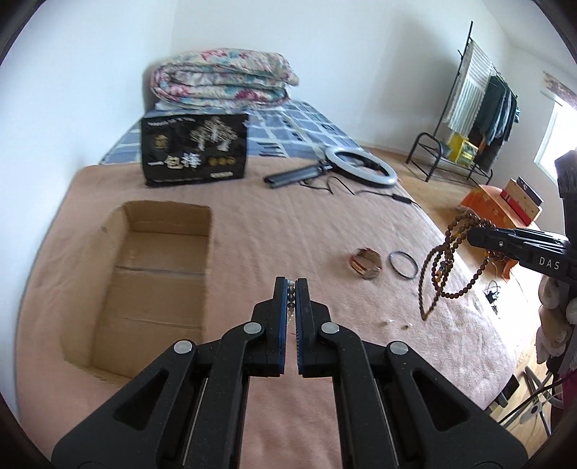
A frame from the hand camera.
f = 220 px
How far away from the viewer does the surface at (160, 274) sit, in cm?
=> approximately 27.5 cm
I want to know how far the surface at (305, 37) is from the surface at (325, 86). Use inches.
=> approximately 16.9 in
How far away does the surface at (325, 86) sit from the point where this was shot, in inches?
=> approximately 56.3 in
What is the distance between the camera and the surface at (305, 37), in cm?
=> approximately 111.7 cm
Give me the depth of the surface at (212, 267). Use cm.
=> approximately 31.1 cm
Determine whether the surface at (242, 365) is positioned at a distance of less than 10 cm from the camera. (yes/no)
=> yes
